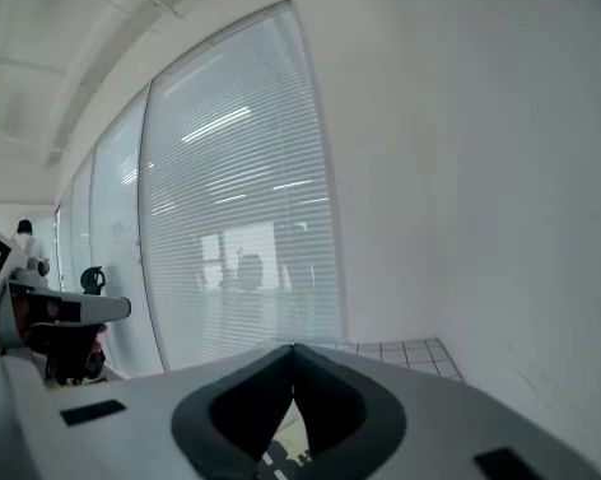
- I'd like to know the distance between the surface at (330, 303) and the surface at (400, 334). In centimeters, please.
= 23.4
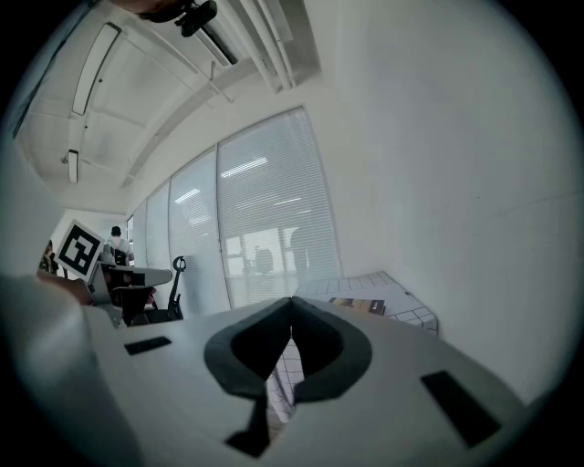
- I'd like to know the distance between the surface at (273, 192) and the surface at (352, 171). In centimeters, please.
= 64.6
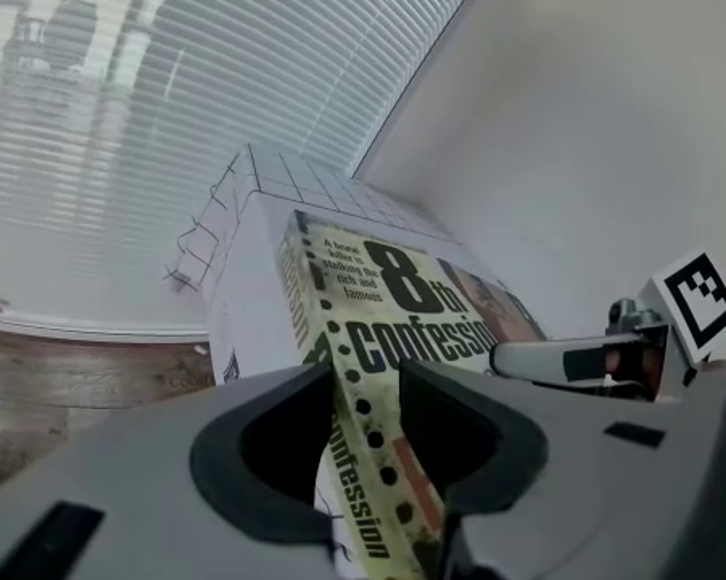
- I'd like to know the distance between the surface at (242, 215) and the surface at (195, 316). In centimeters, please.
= 54.8
